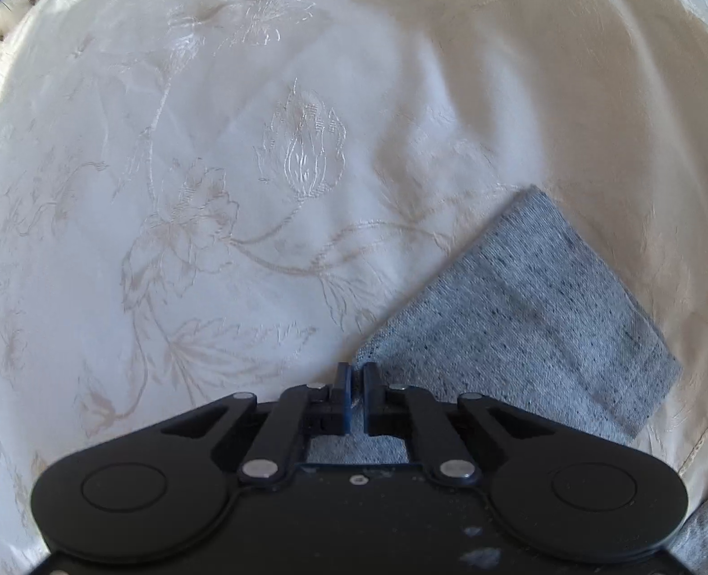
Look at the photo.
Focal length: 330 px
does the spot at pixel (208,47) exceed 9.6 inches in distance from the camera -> No.
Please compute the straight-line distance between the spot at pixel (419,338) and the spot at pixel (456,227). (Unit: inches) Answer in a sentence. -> The actual distance between the spot at pixel (419,338) and the spot at pixel (456,227) is close to 2.0 inches.
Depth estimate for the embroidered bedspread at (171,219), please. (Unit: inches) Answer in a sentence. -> The camera sees the embroidered bedspread at (171,219) at a depth of 6.2 inches.
